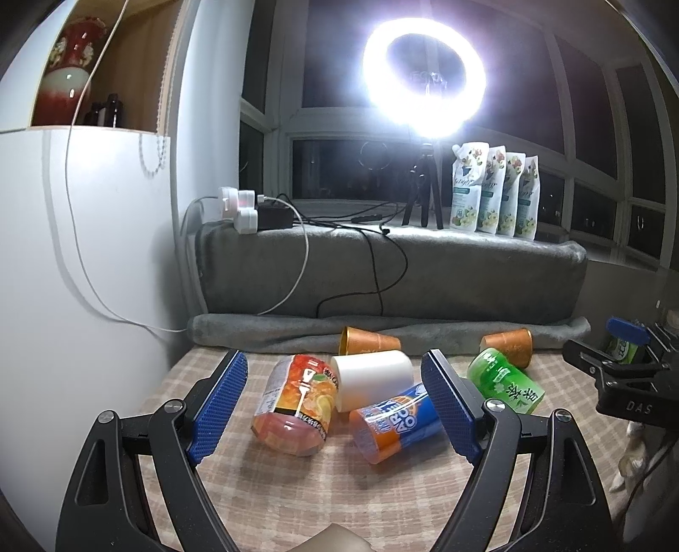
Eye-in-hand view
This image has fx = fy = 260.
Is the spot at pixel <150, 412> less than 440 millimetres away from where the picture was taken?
yep
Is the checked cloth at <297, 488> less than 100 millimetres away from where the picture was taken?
nope
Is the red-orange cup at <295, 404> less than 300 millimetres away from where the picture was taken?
yep
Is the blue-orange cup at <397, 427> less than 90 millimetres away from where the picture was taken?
nope
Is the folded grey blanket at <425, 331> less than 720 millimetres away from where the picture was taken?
yep
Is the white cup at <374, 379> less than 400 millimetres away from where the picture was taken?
yep
